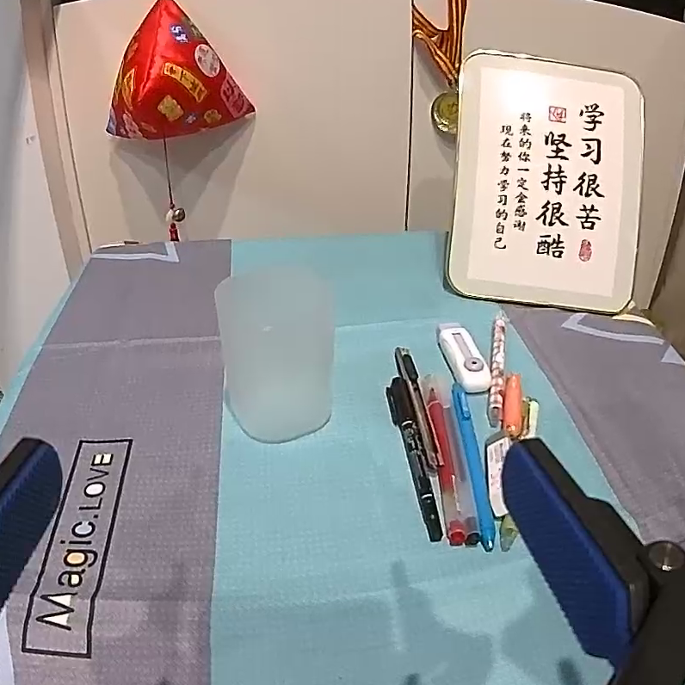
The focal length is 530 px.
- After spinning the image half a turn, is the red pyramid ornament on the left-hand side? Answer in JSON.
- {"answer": "no"}
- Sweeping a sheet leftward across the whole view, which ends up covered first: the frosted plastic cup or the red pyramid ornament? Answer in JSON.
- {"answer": "the frosted plastic cup"}
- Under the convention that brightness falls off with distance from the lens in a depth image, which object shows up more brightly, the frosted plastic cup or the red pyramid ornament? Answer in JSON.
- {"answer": "the frosted plastic cup"}
